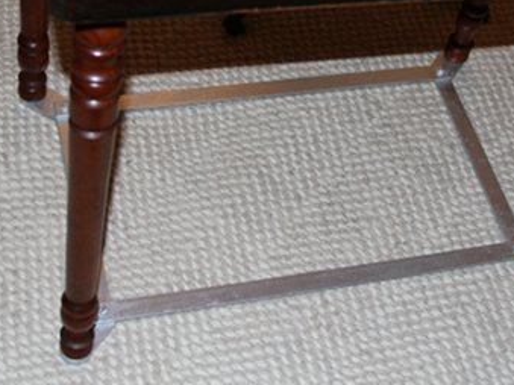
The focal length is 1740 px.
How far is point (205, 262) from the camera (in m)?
2.88
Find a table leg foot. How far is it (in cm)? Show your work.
Location: (88, 178)
Edge pixels: (76, 356), (100, 29)
Size in the image = √((100 − 76)² + (356 − 29)²) = 328 px
Real size ≈ 43.8 cm
Depth = focal length × real size ÷ size in the image = 1740 × 43.8 ÷ 328 = 232.4 cm
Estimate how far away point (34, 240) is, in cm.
286.3
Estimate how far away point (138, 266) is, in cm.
285.6
